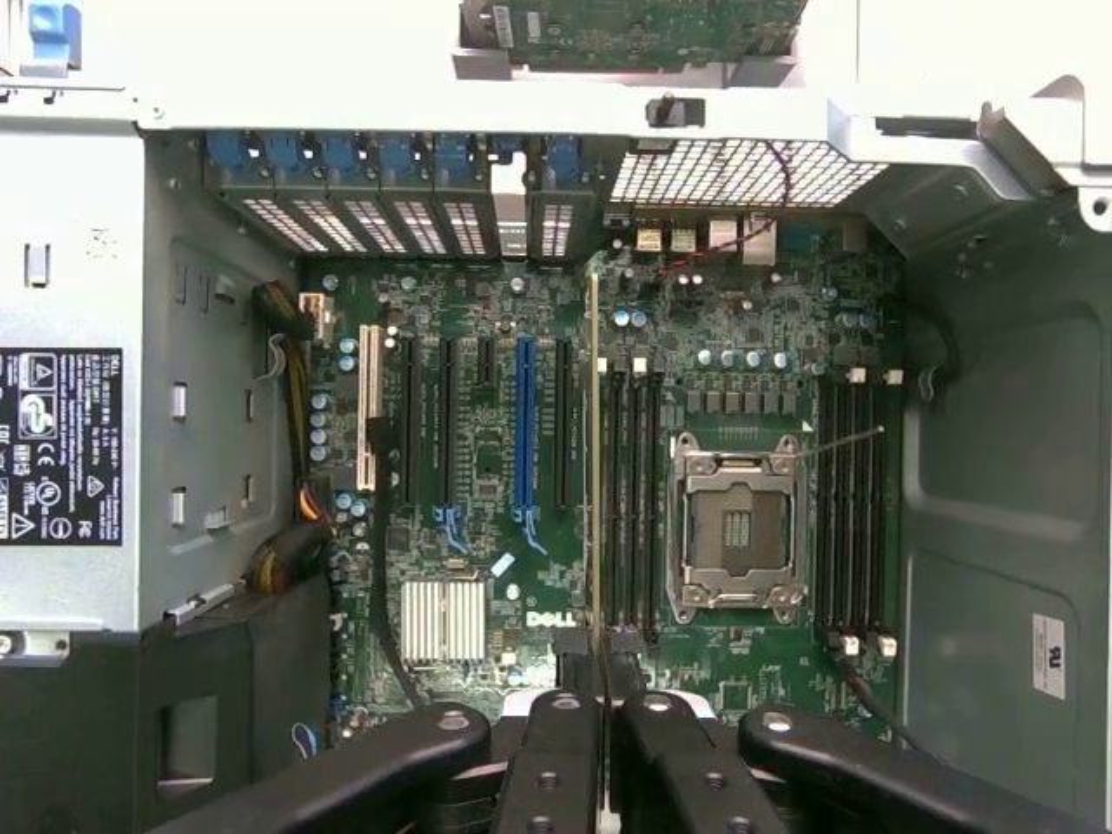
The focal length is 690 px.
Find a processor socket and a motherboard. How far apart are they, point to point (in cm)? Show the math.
Processor socket: at (735, 503), depth ≈ 37.0 cm
Motherboard: at (747, 456), depth ≈ 37.0 cm
Difference across the image ≈ 2.6 cm
Depth difference = 37.0 - 37.0 = 0.0 cm
Straight-line distance = √(difference across the image² + depth difference²) = √(2.6² + 0.0²) = 2.6 cm
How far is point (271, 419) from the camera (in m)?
0.336
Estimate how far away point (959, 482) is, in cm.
33.3
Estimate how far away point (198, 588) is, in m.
0.262
